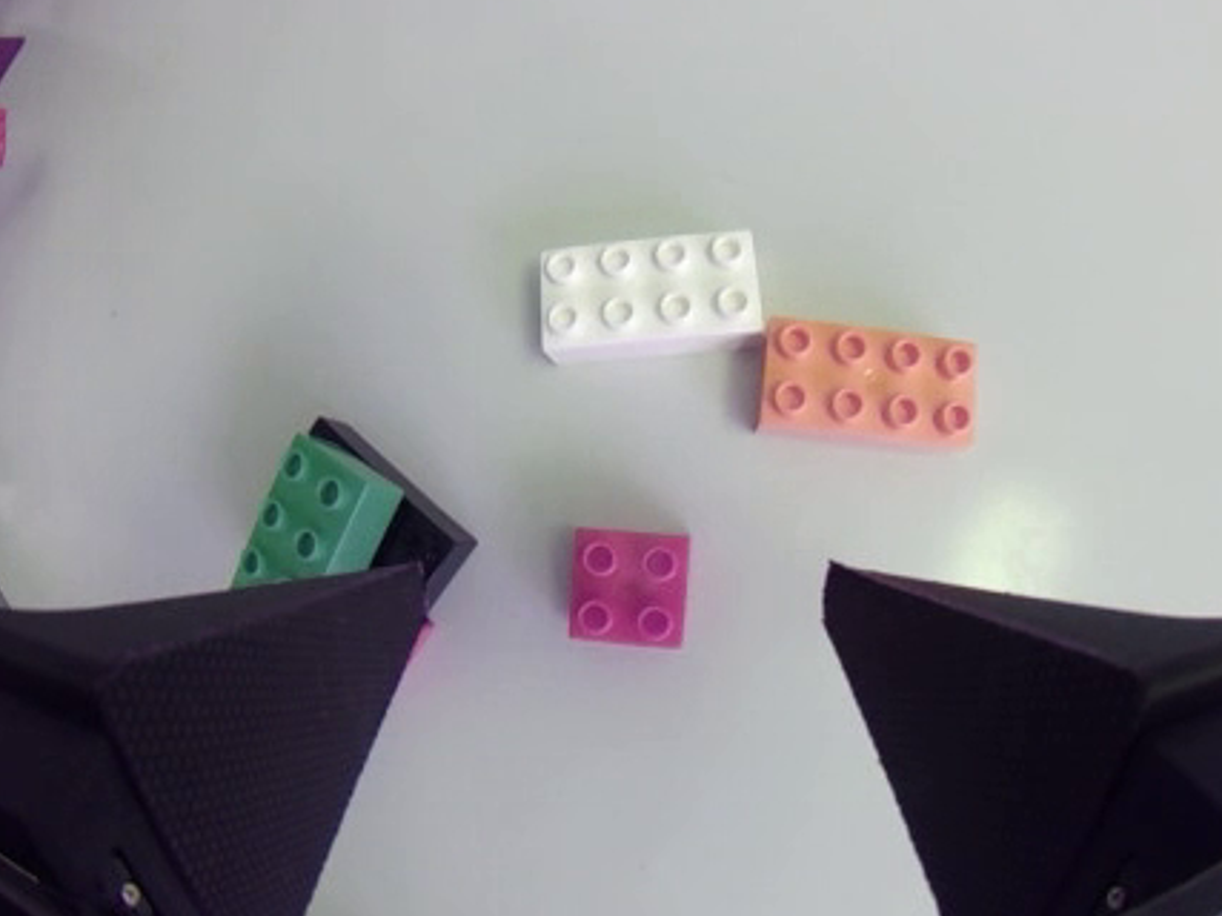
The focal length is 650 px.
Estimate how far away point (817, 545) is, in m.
0.185
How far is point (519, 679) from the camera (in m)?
0.188
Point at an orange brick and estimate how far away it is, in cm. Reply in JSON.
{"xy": [859, 385], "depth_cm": 17.3}
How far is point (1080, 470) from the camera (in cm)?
17.7
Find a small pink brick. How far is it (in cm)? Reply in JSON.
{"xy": [631, 565], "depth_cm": 17.2}
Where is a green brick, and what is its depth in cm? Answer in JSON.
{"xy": [330, 502], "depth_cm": 15.9}
